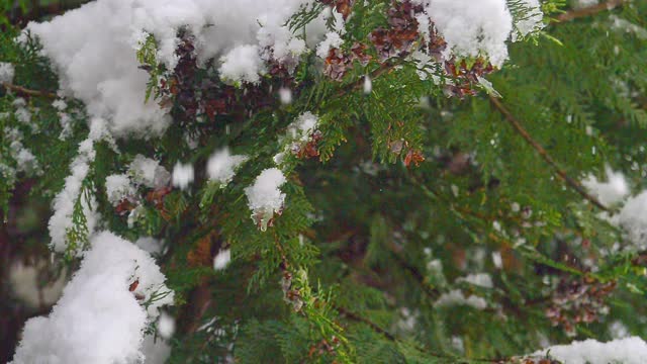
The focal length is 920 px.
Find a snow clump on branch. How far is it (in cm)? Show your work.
Pixel: (266, 196)
Opposite edges: (261, 230), (272, 168)
Apparent size = sqrt((272 - 261)**2 + (230 - 168)**2) = 63 px
True size ~ 3.9 cm
Distance from the camera = focal length * true size / apparent size = 920 * 3.9 / 63 = 57.0 cm
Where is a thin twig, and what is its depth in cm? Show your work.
Pixel: (545, 154)
Opposite edges: (489, 96), (605, 210)
Apparent size = sqrt((605 - 489)**2 + (210 - 96)**2) = 163 px
True size ~ 14.2 cm
Distance from the camera = focal length * true size / apparent size = 920 * 14.2 / 163 = 80.1 cm
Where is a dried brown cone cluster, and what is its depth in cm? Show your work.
Pixel: (215, 93)
Opposite edges: (159, 89), (290, 85)
Apparent size = sqrt((290 - 159)**2 + (89 - 85)**2) = 131 px
True size ~ 8.9 cm
Distance from the camera = focal length * true size / apparent size = 920 * 8.9 / 131 = 62.5 cm
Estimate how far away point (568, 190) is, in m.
0.841
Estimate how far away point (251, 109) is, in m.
0.630
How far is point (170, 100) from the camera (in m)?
0.619
